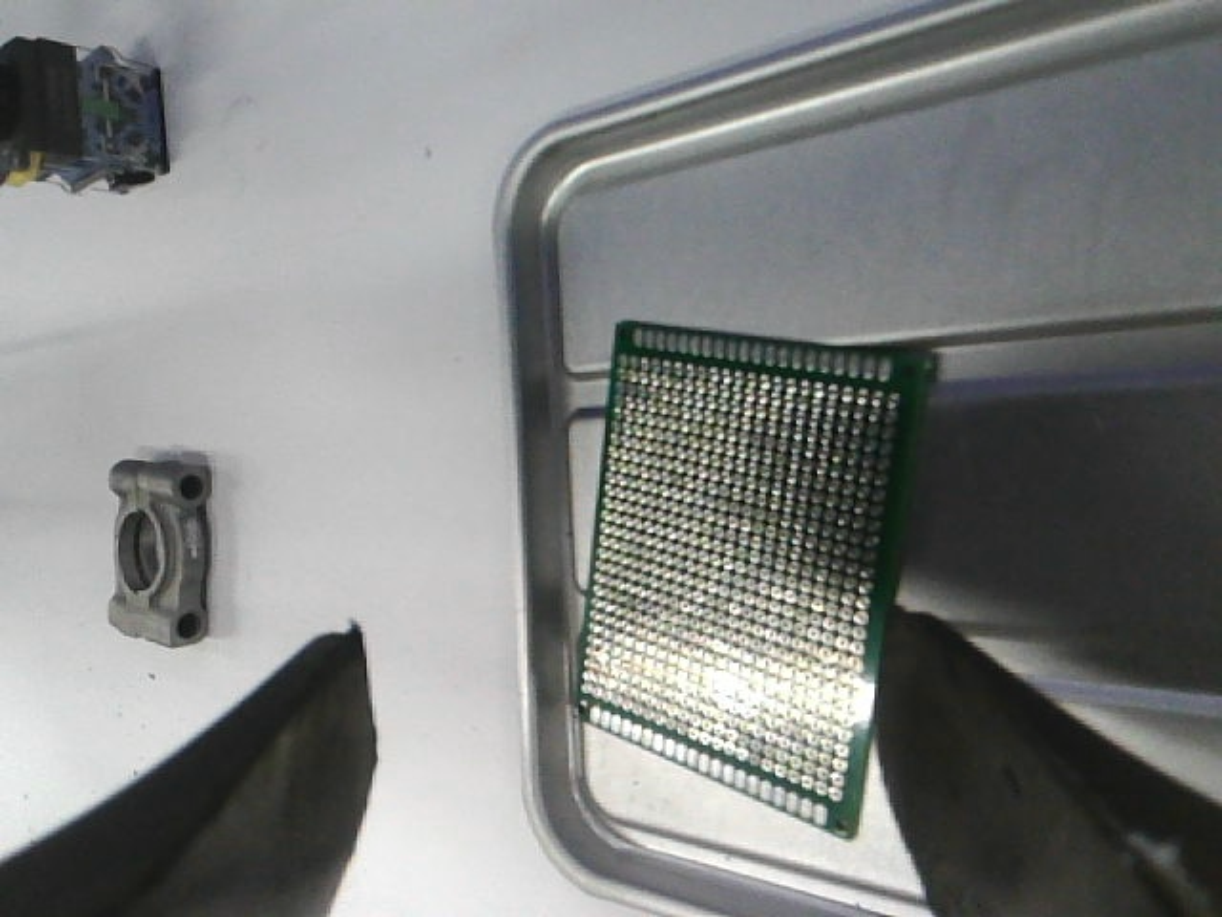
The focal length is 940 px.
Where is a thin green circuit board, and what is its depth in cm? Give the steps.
Pixel: (753, 488)
Endpoints: (704, 773), (777, 340)
Apparent span = √((777 - 704)² + (773 - 340)²) = 439 px
Physical span ≈ 8.0 cm
Distance from the camera = focal length × physical span / apparent span = 940 × 8.0 / 439 = 17.1 cm
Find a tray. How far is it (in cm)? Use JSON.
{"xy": [982, 182], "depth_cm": 14.3}
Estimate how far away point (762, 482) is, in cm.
16.5
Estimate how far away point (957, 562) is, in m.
0.147
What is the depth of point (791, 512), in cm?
16.2
